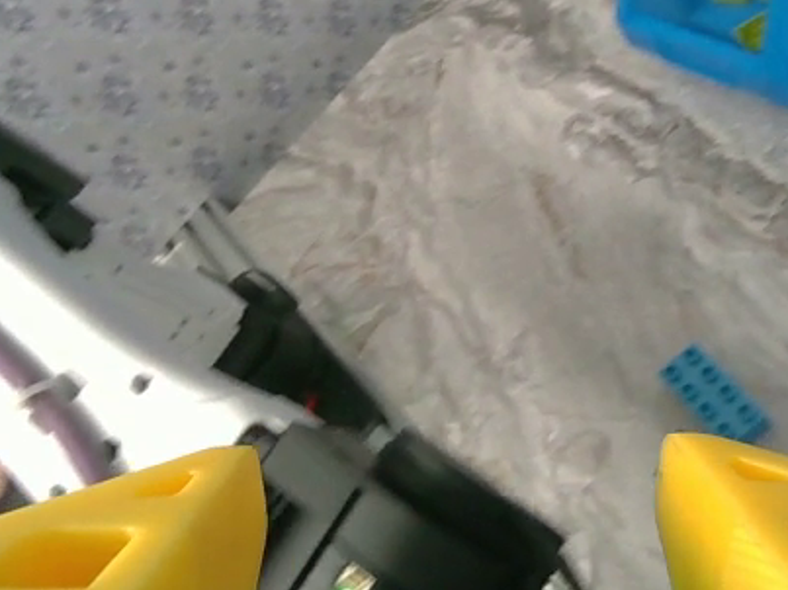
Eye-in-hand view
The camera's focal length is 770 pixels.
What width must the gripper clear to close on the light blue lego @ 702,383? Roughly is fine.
3 cm
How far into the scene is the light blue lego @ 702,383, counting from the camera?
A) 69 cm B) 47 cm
B)
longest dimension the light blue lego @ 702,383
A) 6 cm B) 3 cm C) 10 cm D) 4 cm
A)
